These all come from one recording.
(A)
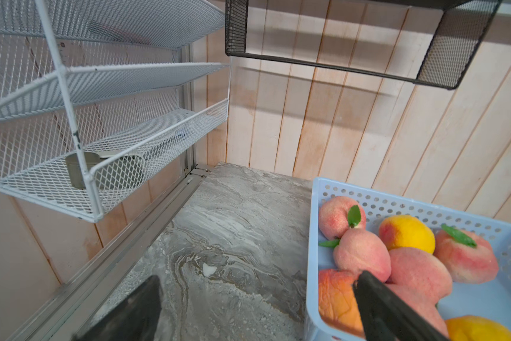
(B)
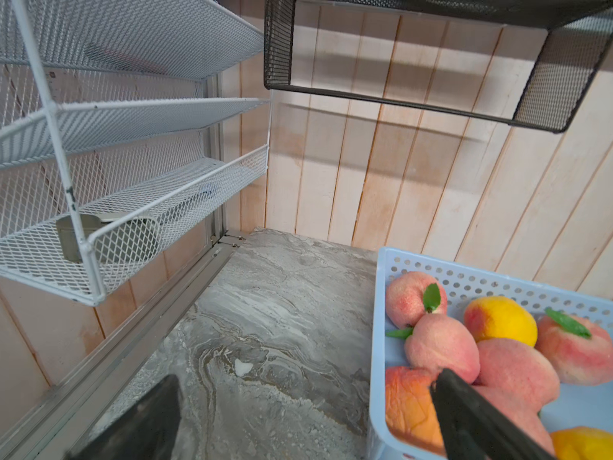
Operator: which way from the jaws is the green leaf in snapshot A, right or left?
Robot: right
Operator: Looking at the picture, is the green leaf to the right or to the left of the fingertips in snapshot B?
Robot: right
